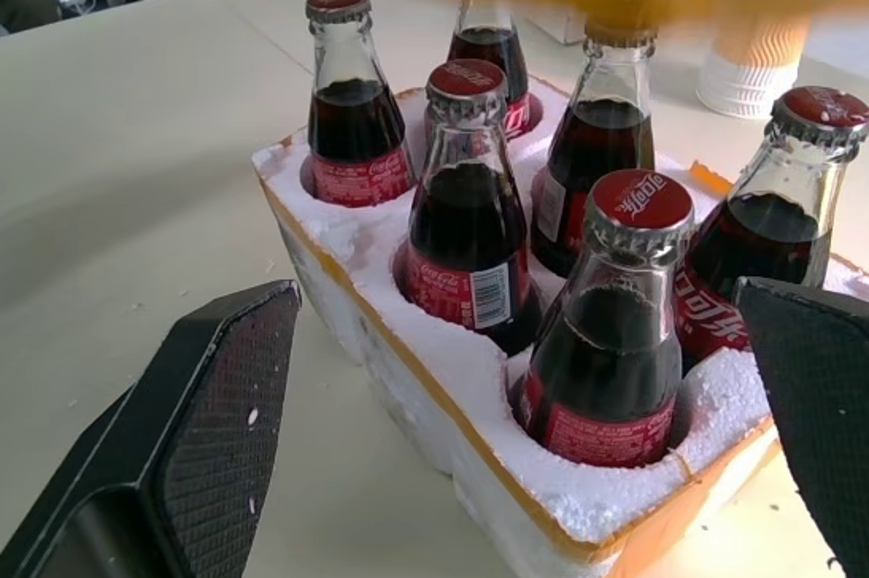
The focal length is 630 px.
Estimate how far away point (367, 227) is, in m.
0.289
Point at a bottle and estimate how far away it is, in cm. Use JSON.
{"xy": [771, 229], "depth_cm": 20.6}
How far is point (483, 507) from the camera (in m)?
0.252
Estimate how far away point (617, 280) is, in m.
0.168
